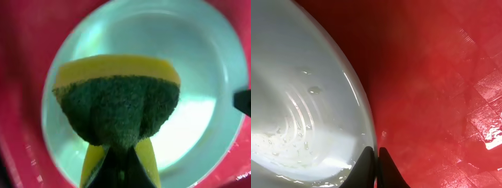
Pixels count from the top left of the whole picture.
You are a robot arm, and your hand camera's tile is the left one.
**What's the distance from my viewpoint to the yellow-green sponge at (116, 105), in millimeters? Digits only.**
77

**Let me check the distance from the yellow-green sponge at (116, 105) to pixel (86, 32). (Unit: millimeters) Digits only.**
80

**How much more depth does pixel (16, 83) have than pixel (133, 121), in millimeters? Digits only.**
45

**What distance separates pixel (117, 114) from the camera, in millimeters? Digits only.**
78

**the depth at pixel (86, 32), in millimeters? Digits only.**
132

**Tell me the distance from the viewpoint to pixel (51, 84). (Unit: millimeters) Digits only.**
132

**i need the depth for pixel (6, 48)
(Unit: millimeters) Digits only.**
119

